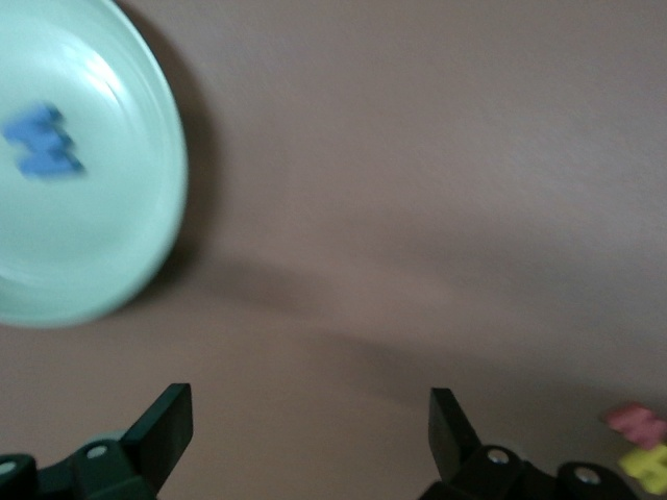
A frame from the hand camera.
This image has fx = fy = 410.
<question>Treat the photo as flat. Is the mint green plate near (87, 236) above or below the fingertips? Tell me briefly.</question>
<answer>In the photo, the mint green plate near (87, 236) is above the fingertips.</answer>
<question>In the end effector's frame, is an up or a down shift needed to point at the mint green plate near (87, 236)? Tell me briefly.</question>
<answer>You'd move up.</answer>
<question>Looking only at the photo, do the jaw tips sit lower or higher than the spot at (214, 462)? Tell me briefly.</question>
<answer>The jaw tips are higher in the photo.</answer>
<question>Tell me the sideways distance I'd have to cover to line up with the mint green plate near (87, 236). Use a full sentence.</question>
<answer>The lateral offset of the mint green plate near (87, 236) from the gripper fingertips is 14 centimeters to the left.</answer>
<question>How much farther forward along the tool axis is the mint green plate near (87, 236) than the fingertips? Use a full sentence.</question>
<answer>Moving straight along its axis, the tool tip reaches the level of the mint green plate near (87, 236) after 9 centimeters.</answer>
